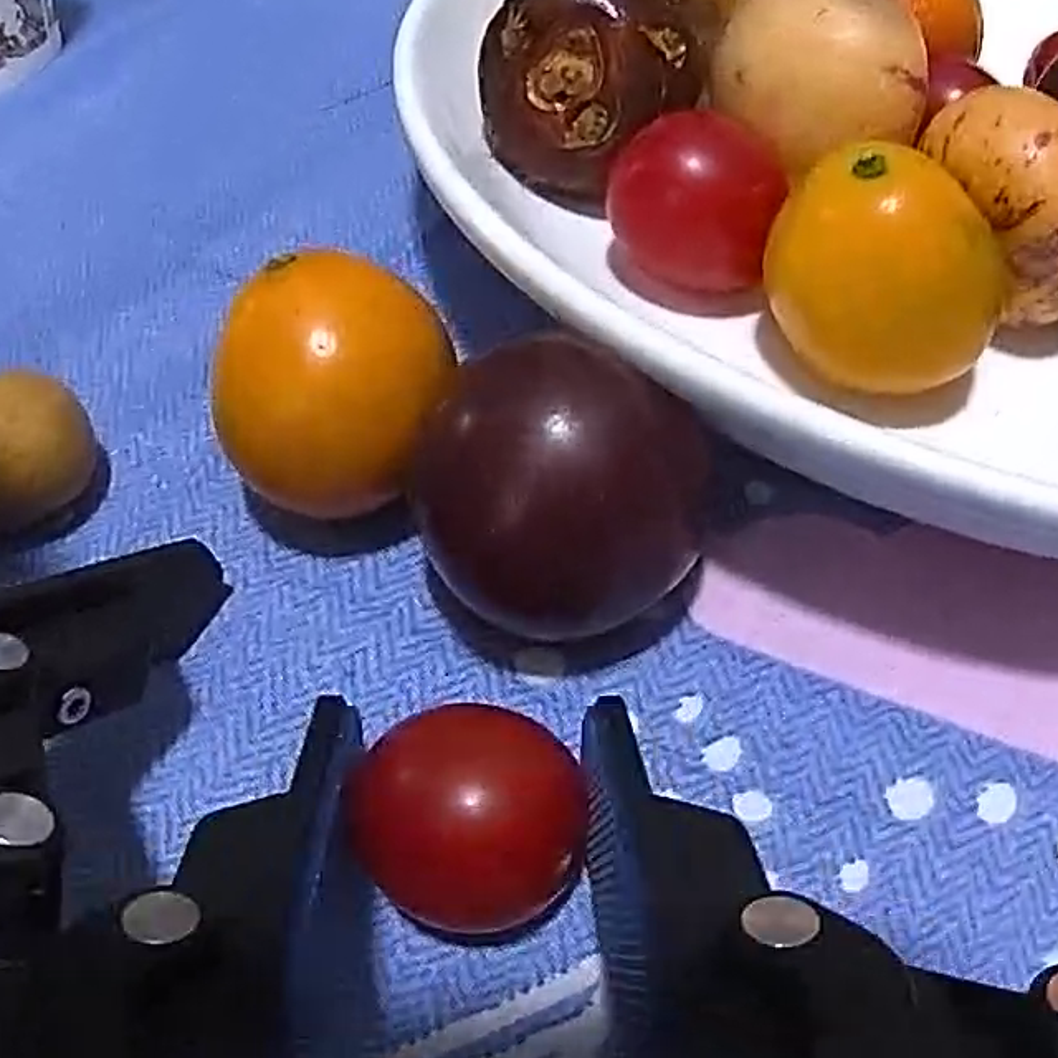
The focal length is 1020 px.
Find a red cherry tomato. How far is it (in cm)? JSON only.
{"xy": [463, 809], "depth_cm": 10.6}
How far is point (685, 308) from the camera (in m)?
0.170
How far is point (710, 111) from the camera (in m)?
0.163
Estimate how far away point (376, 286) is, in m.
0.143
